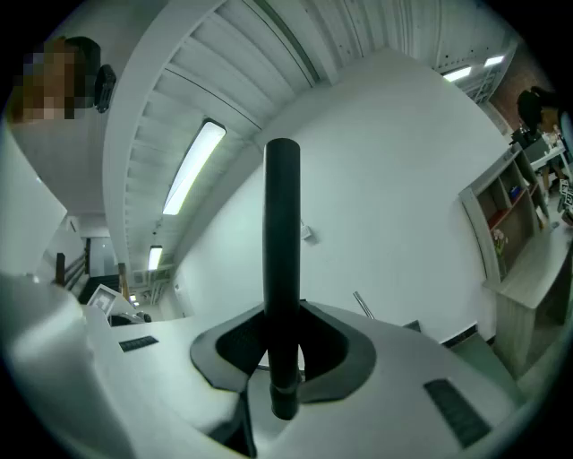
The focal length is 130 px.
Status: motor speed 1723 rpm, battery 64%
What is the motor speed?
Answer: The motor speed is 1723 rpm.
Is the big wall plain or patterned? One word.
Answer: Plain
What's the range from the camera to the spot at pixel (395, 311), in inches? Reply in plain English.
Answer: 27.3 inches.
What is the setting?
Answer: An indoor room, like an office or lab
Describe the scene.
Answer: A fisheye view shows a black cylindrical object upright in front of the camera, with dark gripper parts around its lower end above a white surface. Behind it are a plain pale wall, a ceiling with lit lamps, and a shelf unit at the right. A person with a pixelated face is at the upper left.
Estimate how far from the lens the black round tube at (282, 270) is. Measure in inches. Reply in plain English.
Answer: Maybe 2.9 inches.
